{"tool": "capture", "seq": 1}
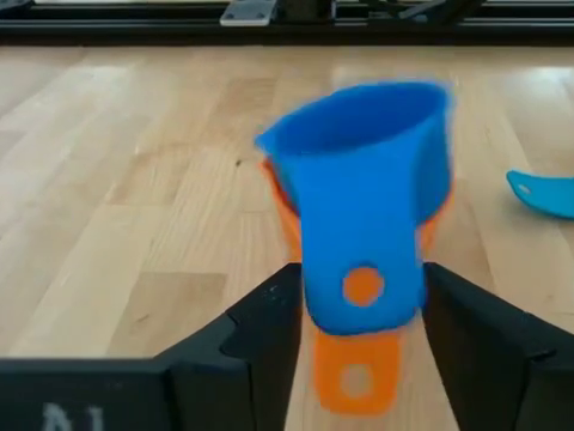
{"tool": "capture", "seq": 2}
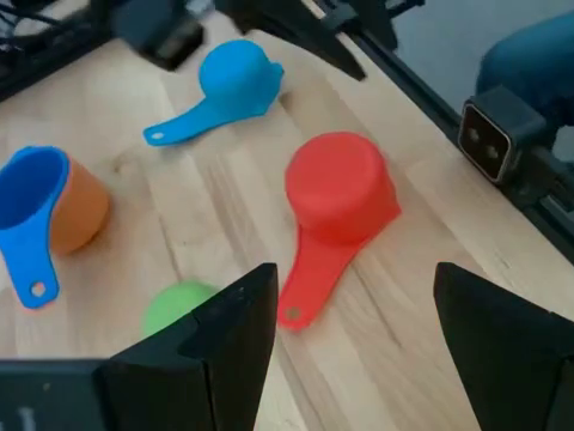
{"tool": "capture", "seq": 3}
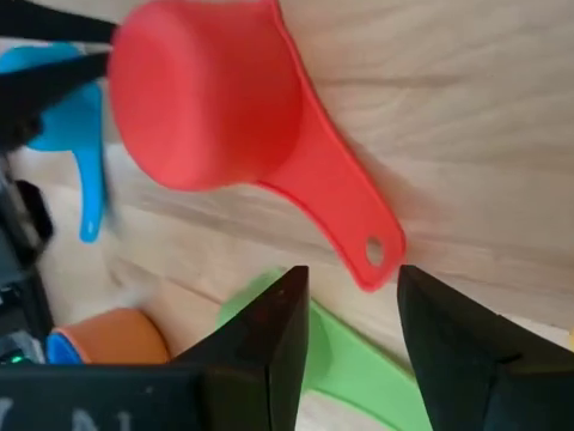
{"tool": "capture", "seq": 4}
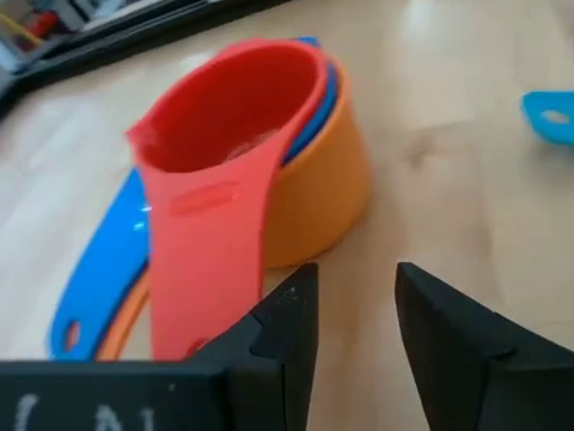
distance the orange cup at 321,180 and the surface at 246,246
4.1 cm
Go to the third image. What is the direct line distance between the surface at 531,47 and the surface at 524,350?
8.4 cm
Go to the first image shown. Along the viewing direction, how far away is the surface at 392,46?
38.8 cm
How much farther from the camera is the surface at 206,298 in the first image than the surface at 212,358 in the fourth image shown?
14.3 cm
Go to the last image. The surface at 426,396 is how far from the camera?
8.3 cm
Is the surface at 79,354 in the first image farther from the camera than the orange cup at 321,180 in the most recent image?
Yes
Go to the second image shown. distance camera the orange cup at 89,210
34.2 cm
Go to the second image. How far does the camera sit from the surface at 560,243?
22.7 cm
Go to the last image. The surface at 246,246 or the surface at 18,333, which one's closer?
The surface at 246,246
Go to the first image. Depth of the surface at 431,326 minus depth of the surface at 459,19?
-27.9 cm
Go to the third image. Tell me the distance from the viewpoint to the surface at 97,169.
29.9 cm
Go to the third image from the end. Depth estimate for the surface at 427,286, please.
24.3 cm
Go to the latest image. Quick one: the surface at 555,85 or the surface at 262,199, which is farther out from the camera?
The surface at 555,85
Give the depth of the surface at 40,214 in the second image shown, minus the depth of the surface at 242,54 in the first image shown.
-9.4 cm
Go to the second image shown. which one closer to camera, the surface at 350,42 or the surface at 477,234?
The surface at 477,234
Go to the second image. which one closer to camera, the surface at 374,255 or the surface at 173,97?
The surface at 374,255
